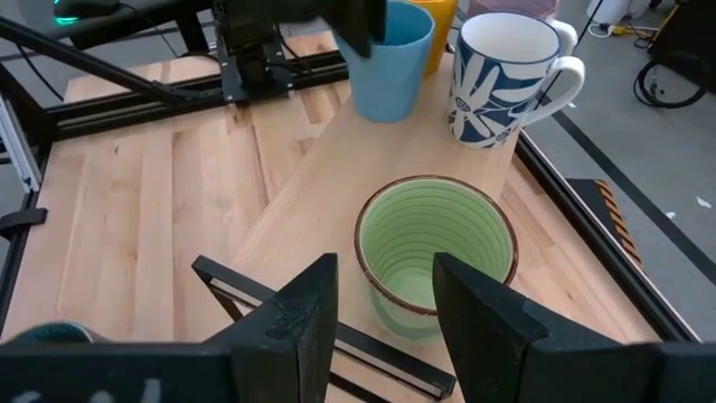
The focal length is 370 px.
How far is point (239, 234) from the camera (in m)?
0.50
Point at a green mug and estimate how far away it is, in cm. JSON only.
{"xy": [429, 216], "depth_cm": 23.9}
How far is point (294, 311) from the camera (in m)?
0.07
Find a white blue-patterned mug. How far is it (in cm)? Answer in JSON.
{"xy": [512, 45], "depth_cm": 30.9}
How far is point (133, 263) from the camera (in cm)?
48.0
